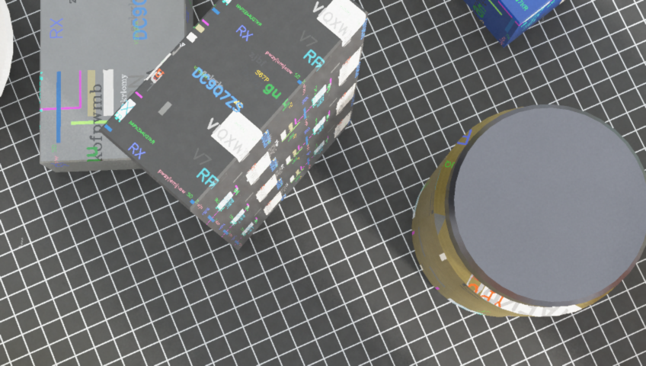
What distance separates pixel (x=71, y=139) from the box at (x=244, y=107) in cm? I get 17.6 cm.
Camera-wise, the jar at (x=532, y=213) or the box at (x=244, y=107), which is closer? That would be the box.
Work out how far pixel (x=231, y=40) is from the camera's viewpoint. In cm, please. It's roughly 30.0 cm from the lens.
Who is nearer to the camera, pixel (x=315, y=17) or pixel (x=549, y=115)? Pixel (x=315, y=17) sits closer.
Pick the farther one: pixel (x=211, y=1) or pixel (x=555, y=187). Probably pixel (x=211, y=1).
